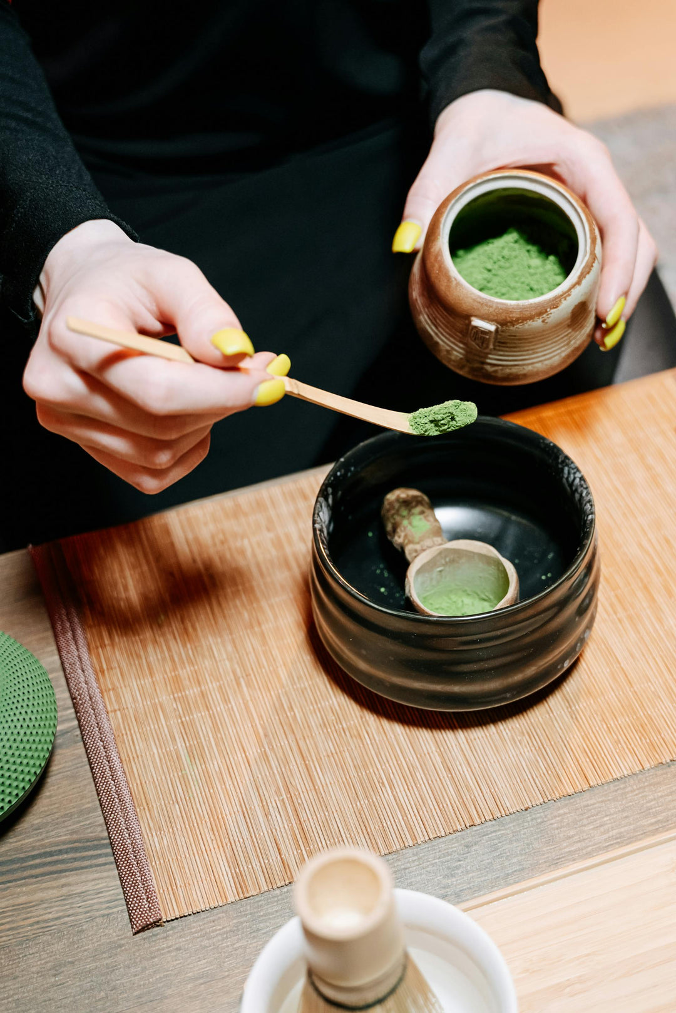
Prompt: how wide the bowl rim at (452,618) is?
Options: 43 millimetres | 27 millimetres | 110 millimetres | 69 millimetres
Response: 110 millimetres

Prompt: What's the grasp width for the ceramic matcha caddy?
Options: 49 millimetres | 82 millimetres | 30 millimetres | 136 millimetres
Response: 82 millimetres

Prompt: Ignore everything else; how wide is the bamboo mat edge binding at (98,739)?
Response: 14 millimetres.

